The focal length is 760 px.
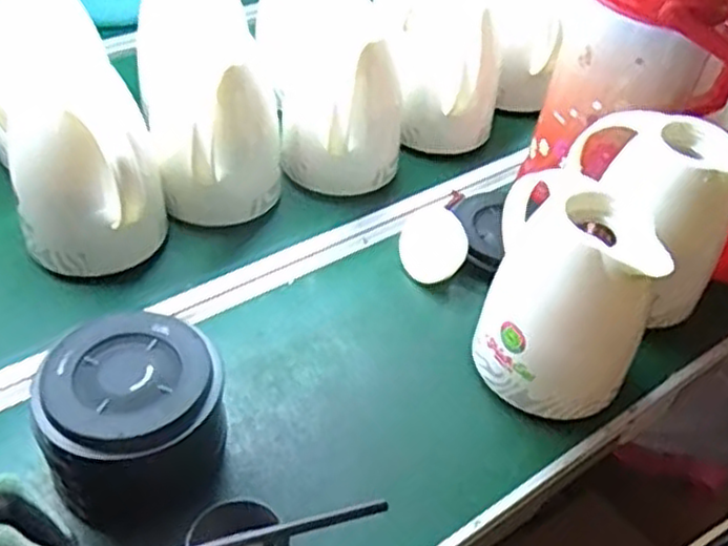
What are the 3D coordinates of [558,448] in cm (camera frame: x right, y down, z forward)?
(18.7, 16.9, 73.3)

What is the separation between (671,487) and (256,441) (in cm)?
73.6

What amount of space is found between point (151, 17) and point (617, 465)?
887 mm

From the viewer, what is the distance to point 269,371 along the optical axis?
76.3 cm

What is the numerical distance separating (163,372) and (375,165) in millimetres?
432

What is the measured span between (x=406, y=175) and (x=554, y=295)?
38.8cm

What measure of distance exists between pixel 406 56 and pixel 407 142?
0.368 feet

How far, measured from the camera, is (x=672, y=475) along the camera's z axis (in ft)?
3.755

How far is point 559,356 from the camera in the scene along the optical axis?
0.700 m

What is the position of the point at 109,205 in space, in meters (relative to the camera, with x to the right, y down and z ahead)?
(-0.255, -0.068, 0.768)

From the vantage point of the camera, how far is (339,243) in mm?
905

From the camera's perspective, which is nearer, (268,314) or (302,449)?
(302,449)

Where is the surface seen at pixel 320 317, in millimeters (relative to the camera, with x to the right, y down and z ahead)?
(-47, 48, 827)

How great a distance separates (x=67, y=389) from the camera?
0.586 metres

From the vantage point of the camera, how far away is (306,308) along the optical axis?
2.745ft

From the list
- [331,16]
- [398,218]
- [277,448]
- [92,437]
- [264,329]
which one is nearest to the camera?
[92,437]

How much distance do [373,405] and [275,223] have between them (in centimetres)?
27.7

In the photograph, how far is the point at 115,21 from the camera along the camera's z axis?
1092 mm

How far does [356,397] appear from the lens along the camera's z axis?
2.484 feet

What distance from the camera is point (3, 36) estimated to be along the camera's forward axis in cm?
78.3

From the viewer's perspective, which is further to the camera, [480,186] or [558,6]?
[558,6]

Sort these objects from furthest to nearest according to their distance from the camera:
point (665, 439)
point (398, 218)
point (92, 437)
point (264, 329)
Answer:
point (665, 439), point (398, 218), point (264, 329), point (92, 437)

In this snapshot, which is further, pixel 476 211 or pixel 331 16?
pixel 331 16
